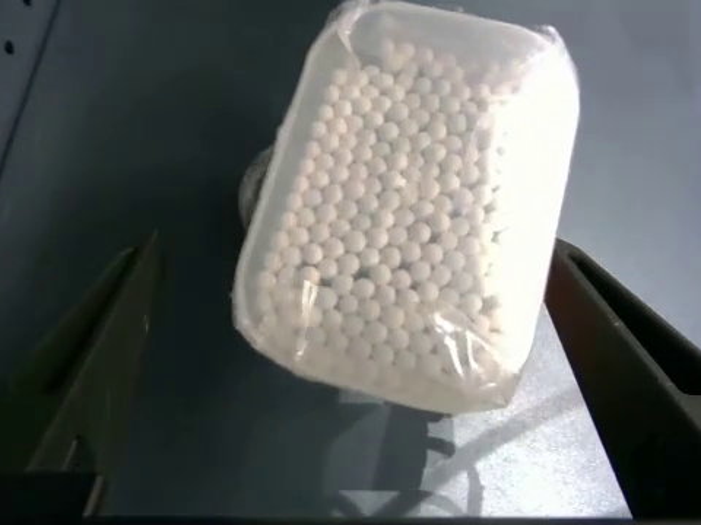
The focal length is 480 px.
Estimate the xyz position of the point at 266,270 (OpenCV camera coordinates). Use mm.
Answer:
(-17, 2, 97)

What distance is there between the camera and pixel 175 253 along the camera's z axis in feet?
0.622

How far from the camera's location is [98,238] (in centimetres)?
19.3

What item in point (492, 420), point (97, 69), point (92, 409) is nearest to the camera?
point (92, 409)

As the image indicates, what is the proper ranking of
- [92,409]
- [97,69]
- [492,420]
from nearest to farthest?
[92,409] < [492,420] < [97,69]

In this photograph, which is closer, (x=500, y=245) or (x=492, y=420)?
(x=500, y=245)

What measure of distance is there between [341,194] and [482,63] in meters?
0.042

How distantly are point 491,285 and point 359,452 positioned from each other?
97 millimetres

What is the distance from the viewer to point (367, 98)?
10.5 cm

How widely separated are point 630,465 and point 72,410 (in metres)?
0.103

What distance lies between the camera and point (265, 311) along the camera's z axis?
3.74 inches

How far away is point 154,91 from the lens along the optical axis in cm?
21.3

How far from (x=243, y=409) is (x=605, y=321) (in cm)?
12.3

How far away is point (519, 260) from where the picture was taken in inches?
3.91

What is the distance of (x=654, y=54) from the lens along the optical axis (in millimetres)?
201

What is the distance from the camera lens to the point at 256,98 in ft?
0.682

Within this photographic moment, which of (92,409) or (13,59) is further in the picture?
(13,59)

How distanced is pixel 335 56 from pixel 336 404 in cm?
11.7

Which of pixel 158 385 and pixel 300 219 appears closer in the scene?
pixel 300 219

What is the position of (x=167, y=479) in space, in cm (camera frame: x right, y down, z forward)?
(-6.6, 7.9, 16.7)

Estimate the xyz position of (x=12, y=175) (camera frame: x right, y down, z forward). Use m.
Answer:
(-0.149, -0.038, 0.201)

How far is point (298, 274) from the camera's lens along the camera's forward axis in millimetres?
96

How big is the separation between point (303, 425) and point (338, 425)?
0.013 metres
